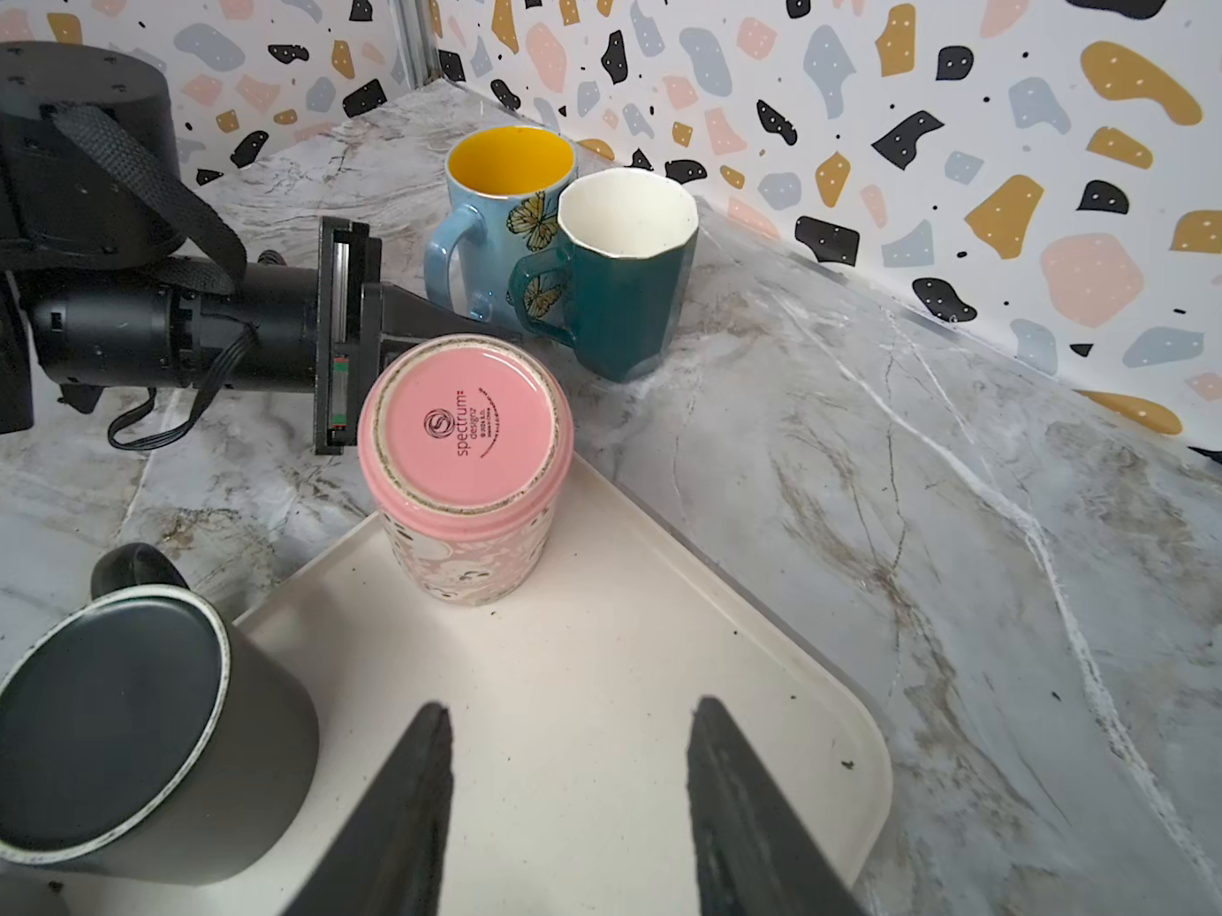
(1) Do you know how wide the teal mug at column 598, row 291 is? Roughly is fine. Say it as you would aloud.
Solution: eighty-five millimetres
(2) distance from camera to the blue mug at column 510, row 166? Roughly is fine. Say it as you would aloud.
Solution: four hundred twenty-one millimetres
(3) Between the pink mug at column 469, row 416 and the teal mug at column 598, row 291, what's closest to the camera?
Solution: the pink mug
